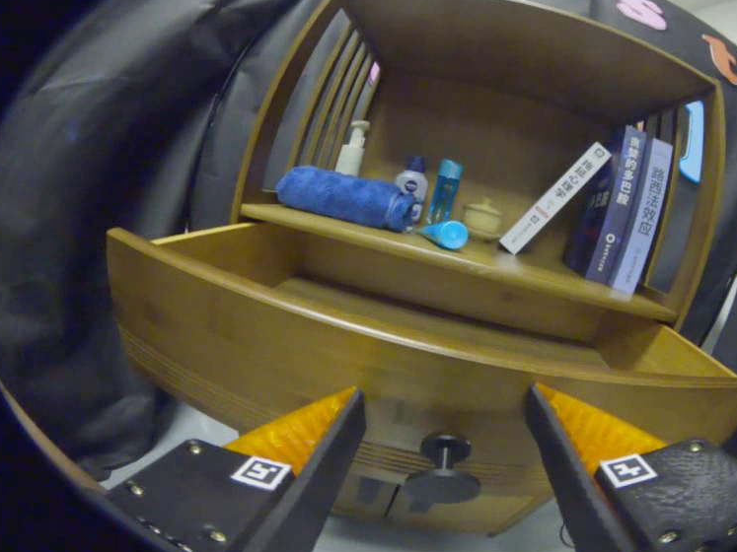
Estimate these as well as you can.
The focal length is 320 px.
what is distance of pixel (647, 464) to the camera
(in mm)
49
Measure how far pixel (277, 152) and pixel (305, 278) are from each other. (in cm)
41.4
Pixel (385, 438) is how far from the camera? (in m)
0.160
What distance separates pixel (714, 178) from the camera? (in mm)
192
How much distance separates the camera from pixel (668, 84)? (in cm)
22.5
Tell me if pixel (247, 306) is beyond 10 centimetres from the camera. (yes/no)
yes
